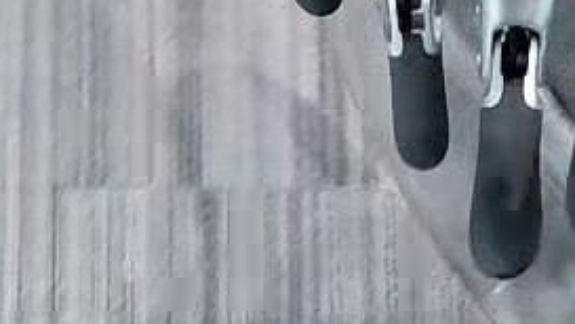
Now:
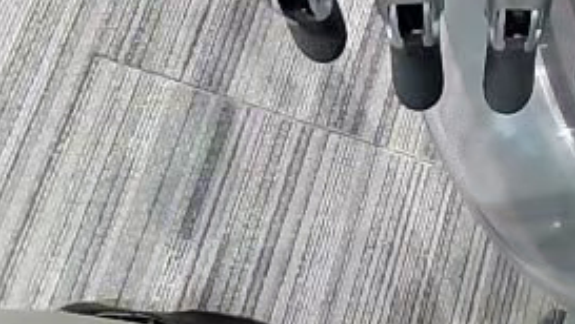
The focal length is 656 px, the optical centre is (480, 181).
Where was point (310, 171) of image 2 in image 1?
[311, 236]
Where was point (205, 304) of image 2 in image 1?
out of view
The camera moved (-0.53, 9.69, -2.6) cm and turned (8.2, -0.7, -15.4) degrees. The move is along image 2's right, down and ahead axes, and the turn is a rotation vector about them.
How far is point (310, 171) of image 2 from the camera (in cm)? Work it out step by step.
Same point in image 1: (311, 236)
Lens distortion: small
Without the rotation = (311, 236) rotated by (-8.2, 0.7, 15.4) degrees = (295, 284)
Shift in y = 284 - 171 = 113 px
Pixels from centre = 284 - 181 = 103 px
Depth = (focal length * move down - pixels from centre * move ahead) / shift = (656 * 9.69 - 103 * (-2.6)) / 113 = (6356.64 - (-267.8)) / 113 = 6624.44 / 113 = 58.6 cm
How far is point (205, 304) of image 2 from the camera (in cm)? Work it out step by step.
Same point in image 1: out of view, so can't triangulate
Estimated depth: about 55.0 cm
